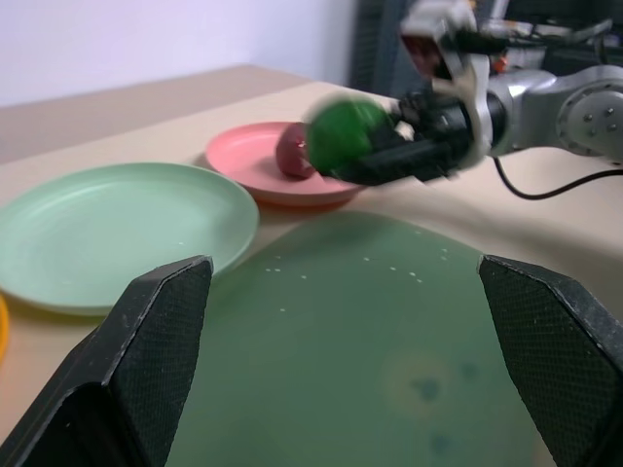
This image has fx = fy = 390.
Which object, the spot at [503, 245] or the spot at [47, 251], has more distance to the camera?
The spot at [503, 245]
Which one is closer to the lens, the spot at [514, 85] or the spot at [267, 187], in this image?
The spot at [514, 85]
Please report the distance between the lens and the red ball at pixel [293, 150].
38.6 cm
Give me the direct distance from the spot at [113, 178] to the red ball at pixel [293, 150].
17.2 cm
Looking at this photo, is the spot at [561, 369] farther from the camera than the spot at [113, 178]? Reply YES or NO.
NO
How far off is the spot at [74, 209] from whoever took this picture?
32.4 cm
What's the spatial distance between the spot at [514, 85] and the spot at [561, 369]?
29.8 cm
Next, the distance between the spot at [267, 187] and the spot at [47, 251].
19.5 cm
